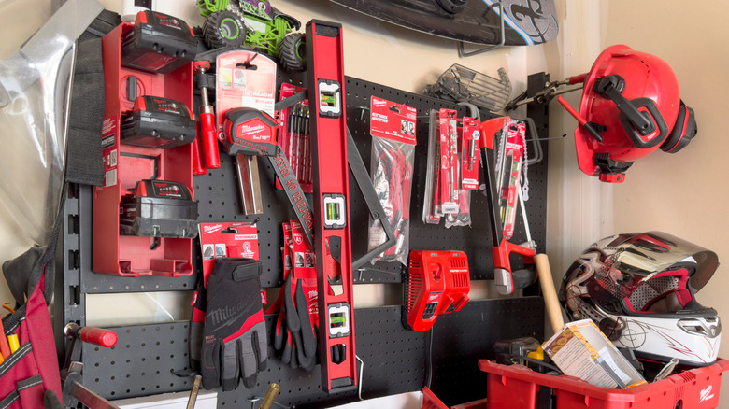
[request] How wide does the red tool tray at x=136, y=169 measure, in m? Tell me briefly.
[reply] Best guess: 0.13 m.
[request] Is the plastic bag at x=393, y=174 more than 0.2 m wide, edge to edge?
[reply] Nope
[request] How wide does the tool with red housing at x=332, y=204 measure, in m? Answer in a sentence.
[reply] I'd estimate 0.06 m.
